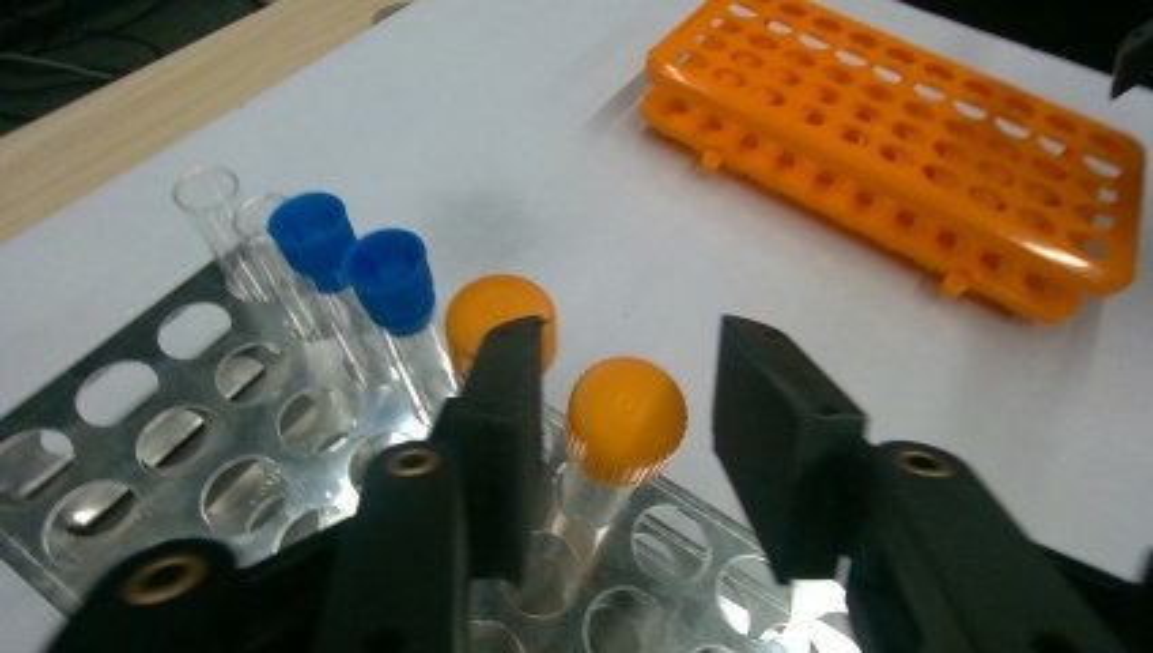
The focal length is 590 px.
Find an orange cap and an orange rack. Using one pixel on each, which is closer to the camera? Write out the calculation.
Orange cap: at (637, 431), depth: about 8.3 cm
Orange rack: at (985, 183), depth: about 27.5 cm
Compare the depths: 8.3 < 27.5
Closer: orange cap
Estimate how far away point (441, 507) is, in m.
0.061
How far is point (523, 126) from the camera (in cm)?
33.7
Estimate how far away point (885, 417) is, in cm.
25.6
